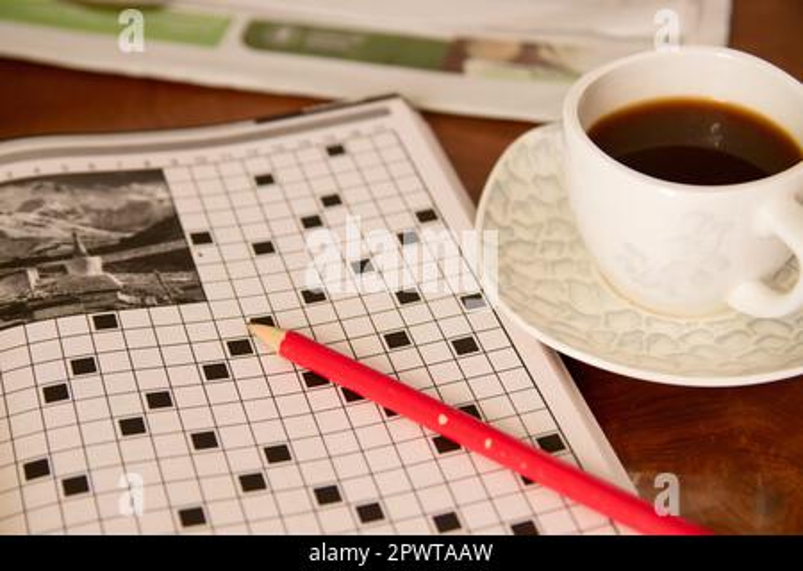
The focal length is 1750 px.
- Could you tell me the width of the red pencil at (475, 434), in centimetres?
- 0.8 cm
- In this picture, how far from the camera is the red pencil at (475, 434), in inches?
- 18.7 in
